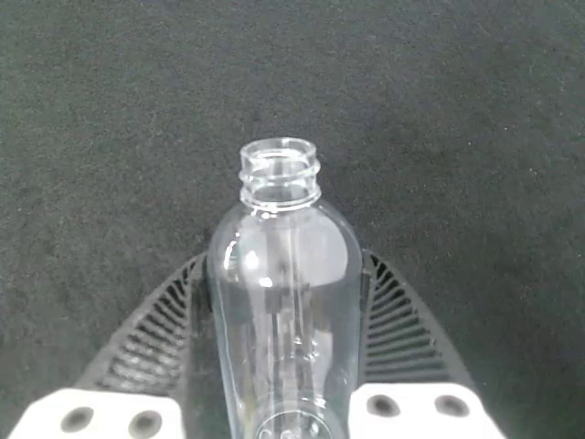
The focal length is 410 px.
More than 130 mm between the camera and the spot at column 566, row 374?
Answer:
yes
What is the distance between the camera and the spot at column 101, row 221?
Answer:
approximately 22.1 cm
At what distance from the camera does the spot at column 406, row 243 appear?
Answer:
approximately 20.4 cm
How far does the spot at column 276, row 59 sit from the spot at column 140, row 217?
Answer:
approximately 11.6 cm
